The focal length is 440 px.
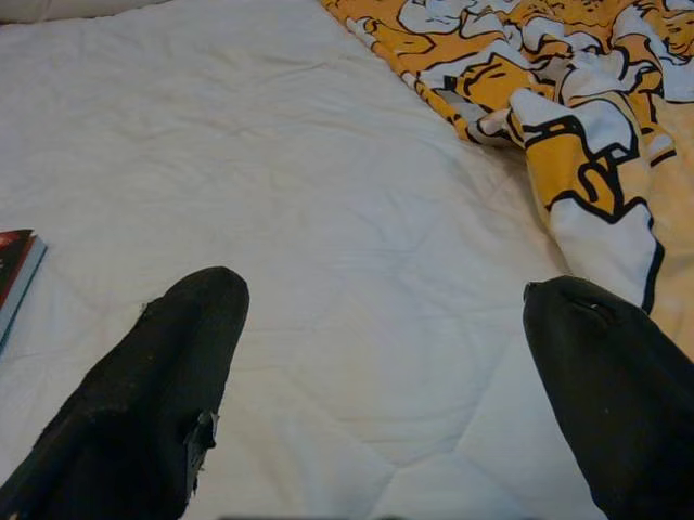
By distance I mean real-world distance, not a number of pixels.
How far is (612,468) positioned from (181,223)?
0.396 meters

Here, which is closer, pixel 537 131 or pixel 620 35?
pixel 537 131

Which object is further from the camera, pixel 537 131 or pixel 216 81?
pixel 216 81

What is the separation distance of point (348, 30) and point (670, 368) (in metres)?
0.781

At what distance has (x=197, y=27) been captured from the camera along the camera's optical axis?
0.833 meters

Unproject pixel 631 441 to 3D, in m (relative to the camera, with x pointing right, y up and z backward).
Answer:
(0.042, -0.027, -0.066)

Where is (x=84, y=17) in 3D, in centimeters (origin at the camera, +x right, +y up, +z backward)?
(-56.5, 51.7, -94.7)

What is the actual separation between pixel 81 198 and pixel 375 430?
383mm

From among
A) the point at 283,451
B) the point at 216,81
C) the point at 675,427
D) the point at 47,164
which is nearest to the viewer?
the point at 675,427

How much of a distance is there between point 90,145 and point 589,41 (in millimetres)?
643

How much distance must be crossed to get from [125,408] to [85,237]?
409 mm

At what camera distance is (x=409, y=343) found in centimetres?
29.6

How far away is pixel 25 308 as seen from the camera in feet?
1.137

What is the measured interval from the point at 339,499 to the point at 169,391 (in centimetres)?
21.1

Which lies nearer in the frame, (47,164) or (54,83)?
(47,164)

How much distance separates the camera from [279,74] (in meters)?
0.641

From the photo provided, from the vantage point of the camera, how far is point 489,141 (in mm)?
444

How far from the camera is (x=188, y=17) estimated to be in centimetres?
88.2

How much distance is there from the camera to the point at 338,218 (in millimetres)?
393

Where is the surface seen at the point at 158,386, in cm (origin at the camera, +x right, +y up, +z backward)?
(-2.7, -1.8, -6.3)

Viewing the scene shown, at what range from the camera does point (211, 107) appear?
22.89 inches

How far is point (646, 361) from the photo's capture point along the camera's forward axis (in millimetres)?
67

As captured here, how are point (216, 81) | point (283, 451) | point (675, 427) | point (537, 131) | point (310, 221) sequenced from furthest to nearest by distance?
1. point (216, 81)
2. point (310, 221)
3. point (537, 131)
4. point (283, 451)
5. point (675, 427)
